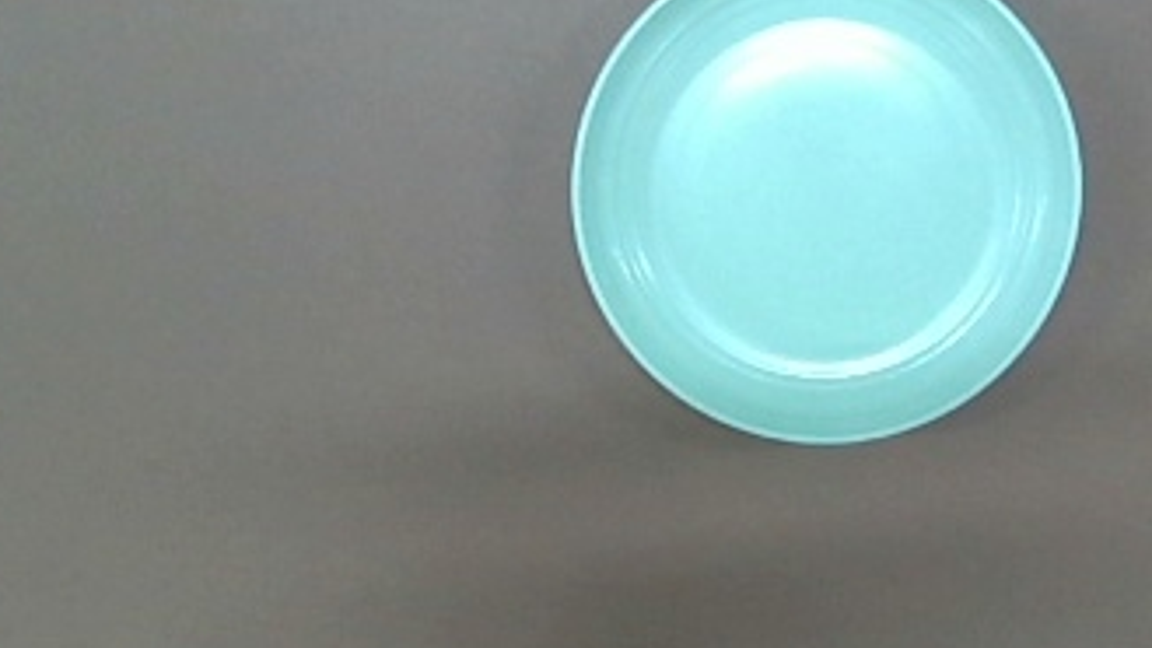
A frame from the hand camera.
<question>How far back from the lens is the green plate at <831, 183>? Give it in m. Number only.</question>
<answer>0.544</answer>
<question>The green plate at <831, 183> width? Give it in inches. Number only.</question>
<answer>7.8</answer>
